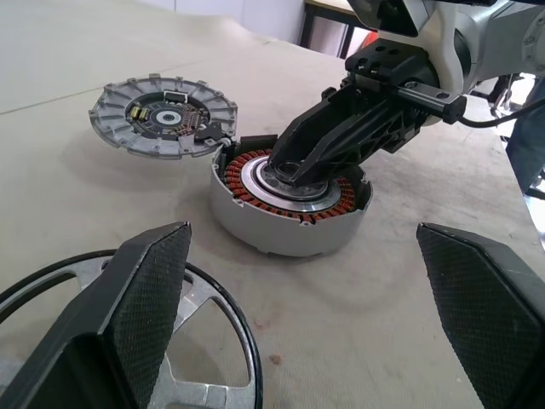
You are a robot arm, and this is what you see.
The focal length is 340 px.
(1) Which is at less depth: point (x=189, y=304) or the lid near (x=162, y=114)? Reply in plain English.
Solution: Looks like point (x=189, y=304).
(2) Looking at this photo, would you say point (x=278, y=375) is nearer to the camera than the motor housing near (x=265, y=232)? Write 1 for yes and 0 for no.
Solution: 1
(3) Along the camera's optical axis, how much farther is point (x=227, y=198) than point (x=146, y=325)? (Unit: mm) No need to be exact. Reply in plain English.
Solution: Around 90 mm deeper.
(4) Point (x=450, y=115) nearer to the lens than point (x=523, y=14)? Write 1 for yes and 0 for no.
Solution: 1
